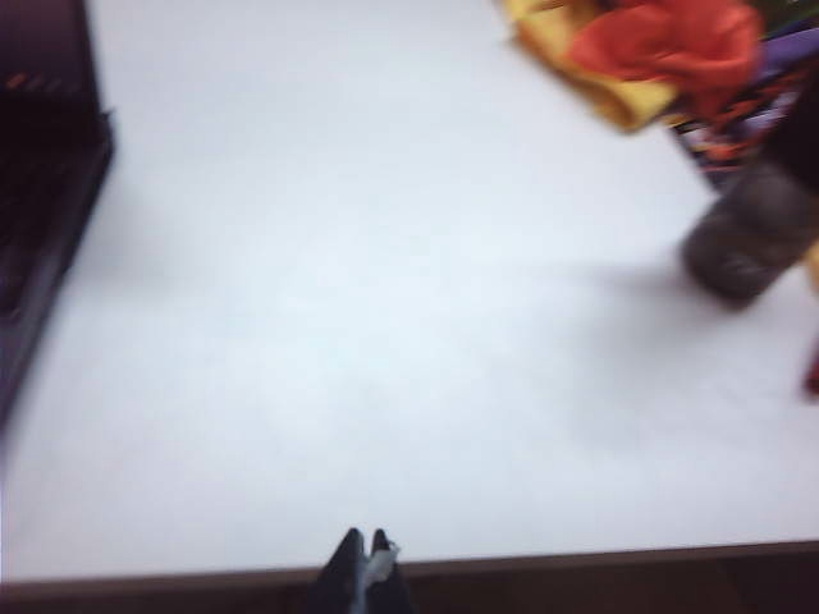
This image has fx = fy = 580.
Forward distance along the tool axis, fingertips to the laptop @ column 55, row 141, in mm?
around 280 millimetres
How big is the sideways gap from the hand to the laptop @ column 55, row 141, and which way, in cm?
21.2 centimetres left
